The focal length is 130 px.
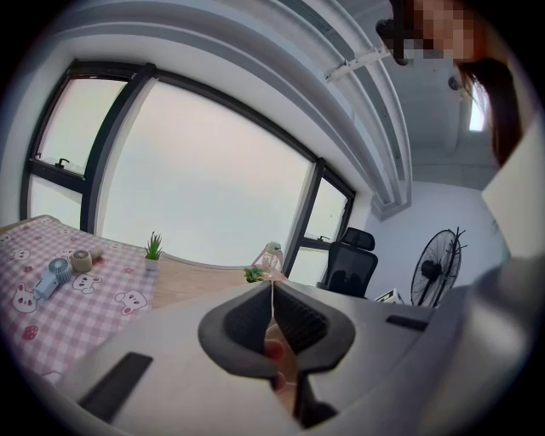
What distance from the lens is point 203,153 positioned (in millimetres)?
771

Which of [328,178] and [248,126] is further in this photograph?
[328,178]

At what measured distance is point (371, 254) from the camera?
1.058 meters

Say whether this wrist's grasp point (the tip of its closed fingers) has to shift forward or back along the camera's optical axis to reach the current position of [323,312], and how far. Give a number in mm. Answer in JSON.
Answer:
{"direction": "back", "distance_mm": 51}

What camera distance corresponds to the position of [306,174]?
1.278 meters

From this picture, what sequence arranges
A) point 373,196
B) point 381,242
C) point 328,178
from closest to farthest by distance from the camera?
point 328,178 < point 373,196 < point 381,242

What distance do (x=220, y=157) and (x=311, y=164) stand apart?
913 mm

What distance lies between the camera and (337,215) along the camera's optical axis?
1676 millimetres

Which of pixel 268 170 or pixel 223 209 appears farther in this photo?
pixel 268 170

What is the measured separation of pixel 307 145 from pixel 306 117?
0.354 meters

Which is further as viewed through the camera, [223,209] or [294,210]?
[294,210]

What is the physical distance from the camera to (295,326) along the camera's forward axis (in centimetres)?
7.4

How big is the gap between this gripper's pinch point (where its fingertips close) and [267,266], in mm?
561

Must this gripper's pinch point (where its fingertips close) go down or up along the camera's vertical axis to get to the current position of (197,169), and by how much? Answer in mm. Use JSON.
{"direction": "up", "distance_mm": 376}

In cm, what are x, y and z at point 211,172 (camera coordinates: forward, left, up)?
(82.4, 42.3, 31.4)

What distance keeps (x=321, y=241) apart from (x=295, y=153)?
107.9 cm

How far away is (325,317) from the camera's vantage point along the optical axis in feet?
0.180

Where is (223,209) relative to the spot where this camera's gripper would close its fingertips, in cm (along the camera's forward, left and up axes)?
(80.0, 36.5, 11.4)

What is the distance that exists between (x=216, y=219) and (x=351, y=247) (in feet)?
3.979

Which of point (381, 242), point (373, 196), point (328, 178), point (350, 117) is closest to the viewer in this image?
point (350, 117)

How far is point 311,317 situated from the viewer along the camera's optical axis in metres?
0.062

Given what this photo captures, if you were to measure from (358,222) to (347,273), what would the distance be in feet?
2.936

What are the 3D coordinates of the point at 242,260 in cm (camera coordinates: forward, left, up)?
(105.7, 25.6, -36.9)

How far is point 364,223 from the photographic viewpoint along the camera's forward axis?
5.115 feet

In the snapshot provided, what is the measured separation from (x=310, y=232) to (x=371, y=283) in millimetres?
1844

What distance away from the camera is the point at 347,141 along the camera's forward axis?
3.428ft

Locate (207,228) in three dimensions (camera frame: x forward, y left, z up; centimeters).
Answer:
(87.1, 46.8, -8.3)
